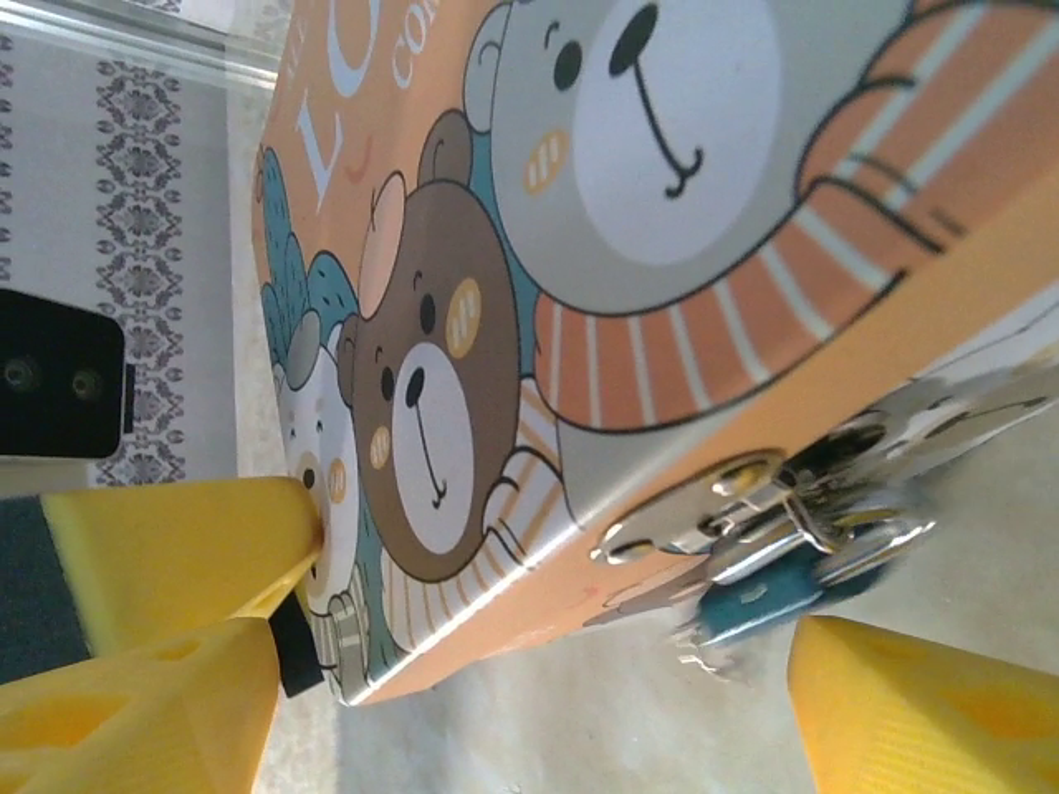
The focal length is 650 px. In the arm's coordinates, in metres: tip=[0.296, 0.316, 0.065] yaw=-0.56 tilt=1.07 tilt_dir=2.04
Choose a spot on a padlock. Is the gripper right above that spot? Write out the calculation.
Padlock: pixel (795, 579)
Where the gripper would land: (534, 649)
Gap right in the picture ≈ 0.021 m
Gap up in the picture ≈ 0.011 m
Picture right, in the arm's axes = (cos(yaw), sin(yaw)) = (cos(-0.56), sin(-0.56)) = (0.847, -0.531)
Picture up, in the arm's axes = (-sin(yaw), cos(yaw)) = (0.531, 0.847)
Move = gap right × picture right + gap up × picture up = 0.021 × (0.847, -0.531) + 0.011 × (0.531, 0.847) = (0.024, -0.002) m
New position = tip + move = (0.296, 0.316) + (0.024, -0.002) = (0.320, 0.314) m
Distance to move = √(0.024² + (-0.002)²) = 0.024 m
Lined up (within 0.02 m)? 0.024 ≥ 0.02, so no
